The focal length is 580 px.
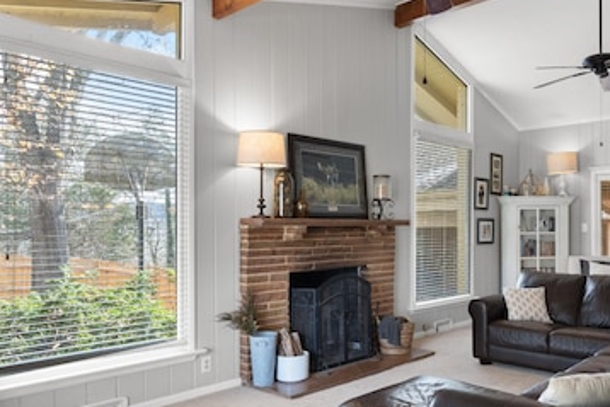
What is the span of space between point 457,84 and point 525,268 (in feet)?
8.42

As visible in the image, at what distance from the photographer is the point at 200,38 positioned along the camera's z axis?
4.51m

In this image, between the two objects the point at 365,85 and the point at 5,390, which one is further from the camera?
the point at 365,85

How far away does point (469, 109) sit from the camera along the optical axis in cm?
712

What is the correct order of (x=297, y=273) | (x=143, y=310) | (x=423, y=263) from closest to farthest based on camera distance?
(x=143, y=310) → (x=297, y=273) → (x=423, y=263)

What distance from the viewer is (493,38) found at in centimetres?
617

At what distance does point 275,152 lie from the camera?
14.7 feet

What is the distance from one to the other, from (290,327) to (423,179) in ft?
8.24

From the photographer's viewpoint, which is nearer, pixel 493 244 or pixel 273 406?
pixel 273 406

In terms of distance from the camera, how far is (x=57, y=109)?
12.6 ft

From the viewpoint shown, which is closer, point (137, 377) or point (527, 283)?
point (137, 377)

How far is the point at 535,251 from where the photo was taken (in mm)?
7253

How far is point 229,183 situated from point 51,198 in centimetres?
125

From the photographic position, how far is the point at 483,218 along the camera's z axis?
7.22 metres

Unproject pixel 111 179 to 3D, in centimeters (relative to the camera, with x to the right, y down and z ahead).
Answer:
(-124, -14, 406)

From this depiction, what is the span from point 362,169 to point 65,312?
9.49 feet

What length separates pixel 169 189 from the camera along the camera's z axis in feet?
14.2

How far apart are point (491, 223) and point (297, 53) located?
12.0 ft

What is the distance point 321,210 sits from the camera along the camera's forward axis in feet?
16.8

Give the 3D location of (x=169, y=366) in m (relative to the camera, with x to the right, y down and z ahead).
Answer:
(-0.93, 1.16, 4.14)

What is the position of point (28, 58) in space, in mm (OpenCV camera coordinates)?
(-1576, -820, 3763)

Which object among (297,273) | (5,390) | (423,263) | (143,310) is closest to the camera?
(5,390)

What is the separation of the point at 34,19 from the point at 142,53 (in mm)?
637
